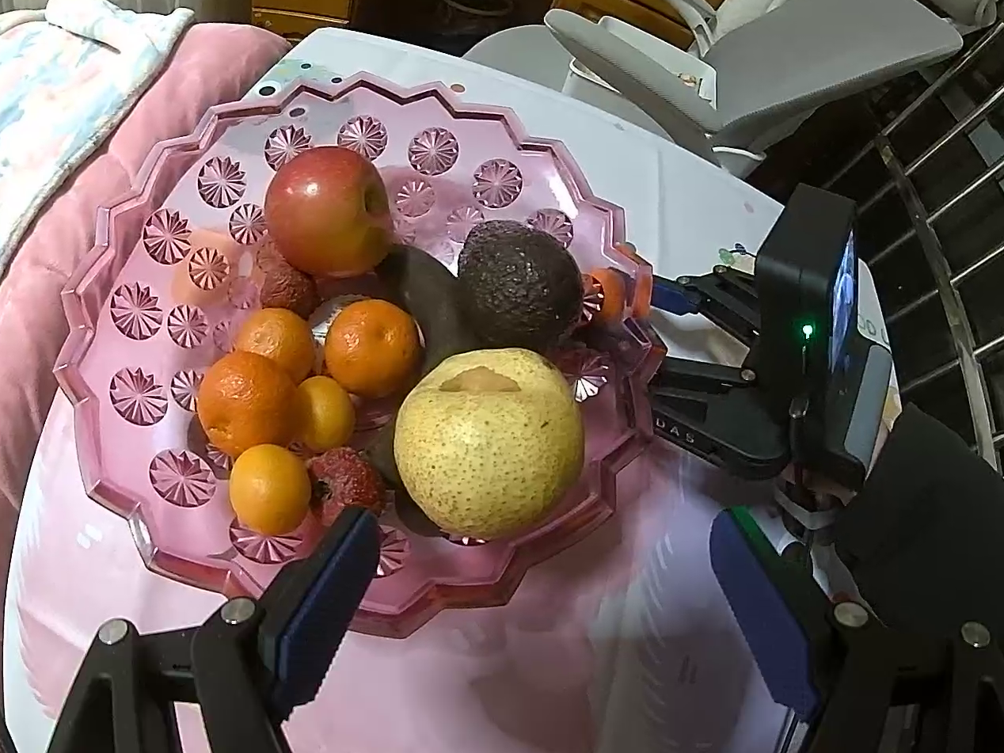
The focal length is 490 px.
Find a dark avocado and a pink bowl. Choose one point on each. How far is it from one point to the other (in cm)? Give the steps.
Dark avocado: pixel (519, 283), depth ≈ 20.5 cm
Pink bowl: pixel (138, 291), depth ≈ 16.7 cm
Offset in the image plane ≈ 17.8 cm
Depth offset = 20.5 - 16.7 = 3.8 cm
Total distance = √(offset in the image plane² + depth offset²) = √(17.8² + 3.8²) = 18.2 cm
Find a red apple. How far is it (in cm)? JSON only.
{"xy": [325, 208], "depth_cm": 19.1}
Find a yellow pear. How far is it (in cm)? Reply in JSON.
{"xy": [487, 438], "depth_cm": 14.8}
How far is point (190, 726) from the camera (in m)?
0.142
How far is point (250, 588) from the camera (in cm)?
13.0
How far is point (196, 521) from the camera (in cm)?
14.2
